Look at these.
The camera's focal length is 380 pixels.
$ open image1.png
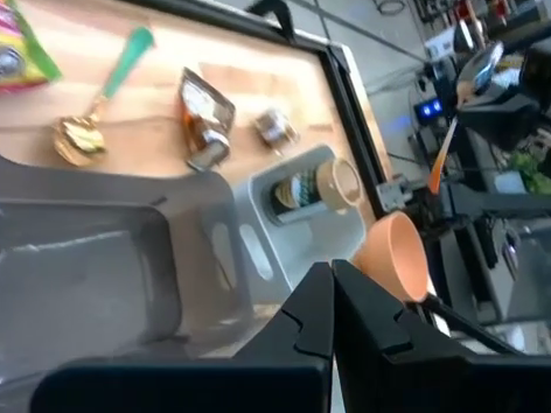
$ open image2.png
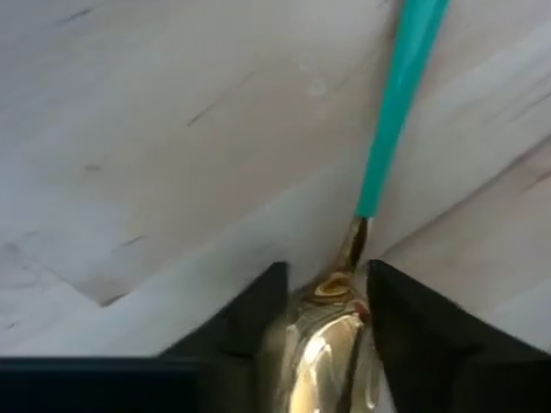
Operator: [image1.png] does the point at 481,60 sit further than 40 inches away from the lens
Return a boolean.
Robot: False
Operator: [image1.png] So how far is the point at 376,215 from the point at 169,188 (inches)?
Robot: 19.7 inches
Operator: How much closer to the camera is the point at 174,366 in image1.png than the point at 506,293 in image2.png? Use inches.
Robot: 3.5 inches
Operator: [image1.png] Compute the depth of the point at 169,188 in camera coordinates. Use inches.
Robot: 13.0 inches
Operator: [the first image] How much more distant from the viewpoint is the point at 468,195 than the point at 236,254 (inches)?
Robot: 12.9 inches
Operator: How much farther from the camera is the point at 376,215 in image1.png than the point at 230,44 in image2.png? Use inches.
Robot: 26.0 inches
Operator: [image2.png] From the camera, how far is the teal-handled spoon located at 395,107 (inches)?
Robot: 3.2 inches
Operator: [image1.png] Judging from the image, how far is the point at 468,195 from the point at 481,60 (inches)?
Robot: 10.3 inches
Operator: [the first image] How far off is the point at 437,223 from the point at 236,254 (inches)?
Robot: 18.2 inches
